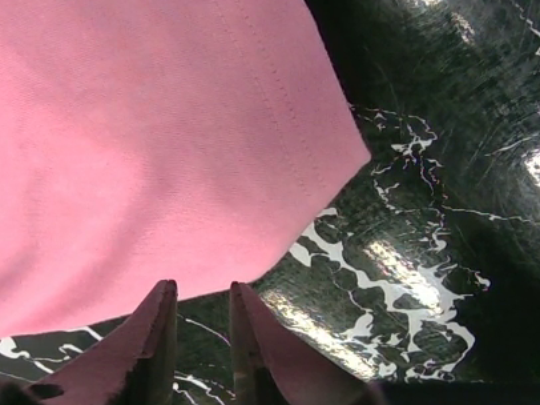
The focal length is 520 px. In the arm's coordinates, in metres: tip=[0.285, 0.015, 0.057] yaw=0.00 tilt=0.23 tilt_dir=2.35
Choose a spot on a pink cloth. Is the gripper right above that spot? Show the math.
Pink cloth: pixel (52, 107)
Going straight down, the gripper lands at: (221, 203)
Gap right in the picture ~ -0.057 m
Gap up in the picture ~ 0.031 m
Picture right, in the arm's axes = (cos(yaw), sin(yaw)) = (cos(0.00), sin(0.00)) = (1.000, 0.000)
Picture up, in the arm's axes = (-sin(yaw), cos(yaw)) = (0.000, 1.000)
Move = gap right * picture right + gap up * picture up = -0.057 * (1.000, 0.000) + 0.031 * (0.000, 1.000) = (-0.057, 0.031) m
New position = tip + move = (0.285, 0.015) + (-0.057, 0.031) = (0.228, 0.046) m
Length of the move = sqrt((-0.057)**2 + 0.031**2) = 0.065 m
Lined up (within 0.02 m)? 0.065 >= 0.02, so no
